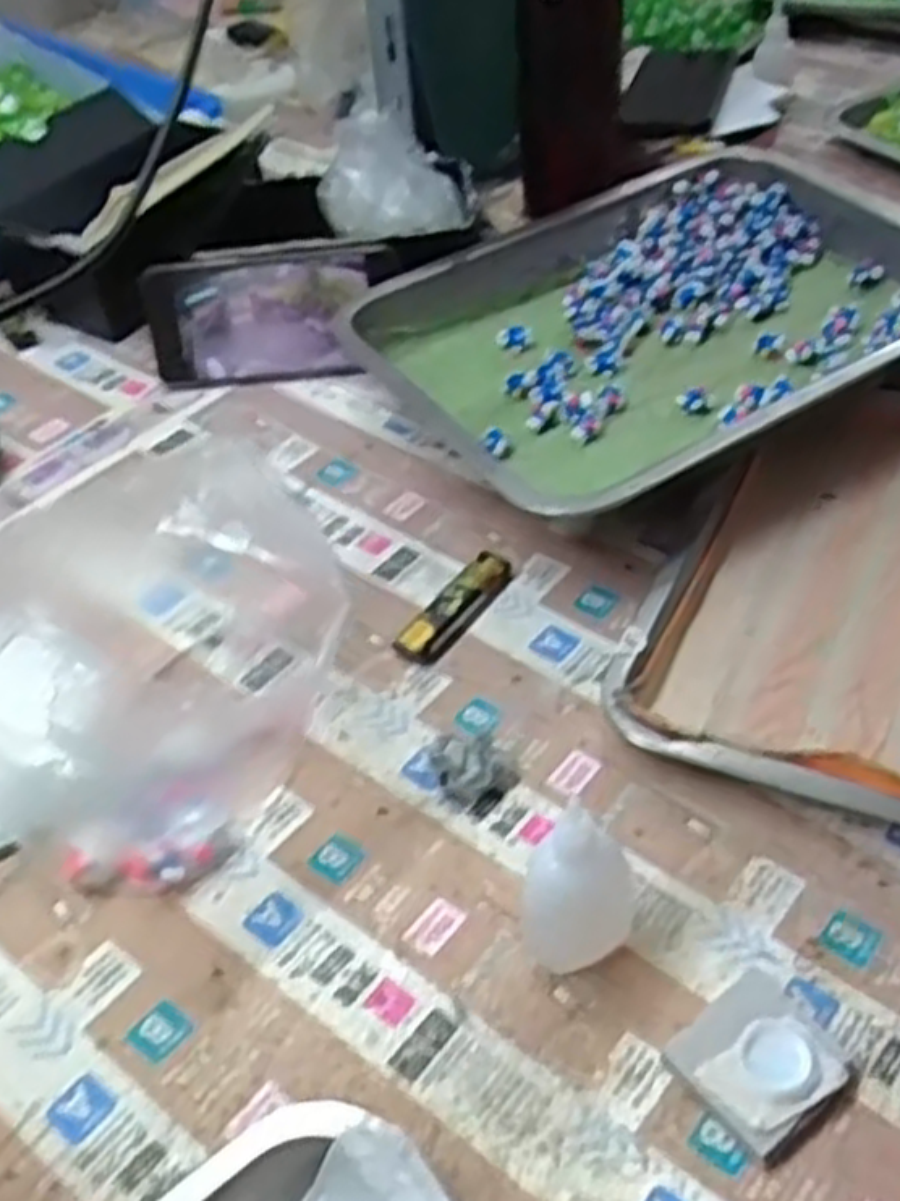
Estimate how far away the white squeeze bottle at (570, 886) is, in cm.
42.4
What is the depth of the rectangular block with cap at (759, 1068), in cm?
40.5
